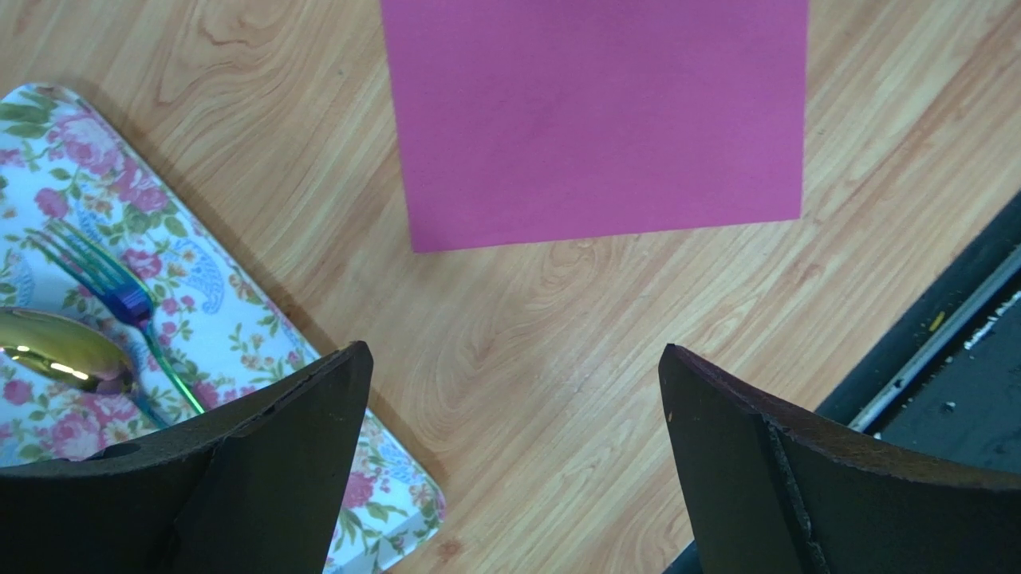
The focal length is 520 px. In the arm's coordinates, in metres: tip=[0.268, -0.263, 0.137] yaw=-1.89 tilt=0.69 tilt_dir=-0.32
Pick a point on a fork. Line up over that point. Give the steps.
Fork: pixel (115, 292)
Spot straight below the gripper: (517, 284)
Offset right in the image ≈ -0.208 m
Offset up in the image ≈ -0.004 m
Image right, in the arm's axes = (cos(yaw), sin(yaw)) = (cos(-1.89), sin(-1.89)) = (-0.314, -0.949)
Image up, in the arm's axes = (-sin(yaw), cos(yaw)) = (0.949, -0.314)
Move = offset right * image right + offset up * image up = -0.208 * (-0.314, -0.949) + (-0.004) * (0.949, -0.314) = (0.062, 0.199) m
New position = tip + move = (0.268, -0.263) + (0.062, 0.199) = (0.330, -0.064) m
Distance to move = sqrt(0.062^2 + 0.199^2) = 0.208 m
Already lined up (within 0.02 m)? 0.208 >= 0.02, so no
